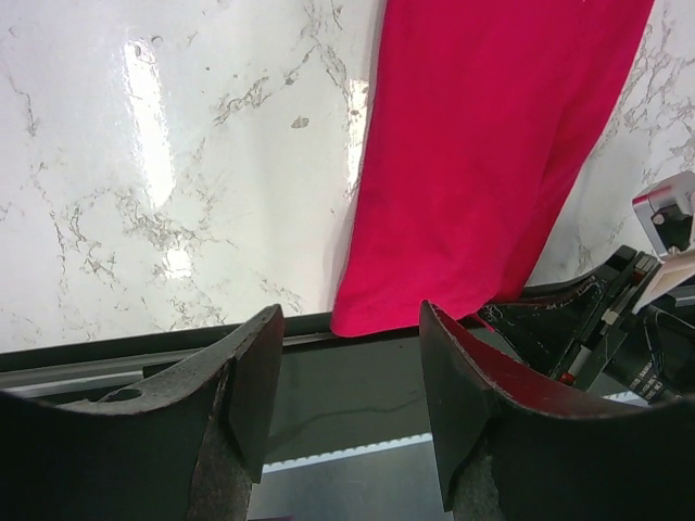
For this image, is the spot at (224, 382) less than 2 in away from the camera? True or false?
false
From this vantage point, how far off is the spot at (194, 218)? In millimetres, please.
268 mm
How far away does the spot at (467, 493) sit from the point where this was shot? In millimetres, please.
87 mm
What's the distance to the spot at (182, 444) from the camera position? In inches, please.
2.5 in
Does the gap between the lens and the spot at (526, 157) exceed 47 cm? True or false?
false
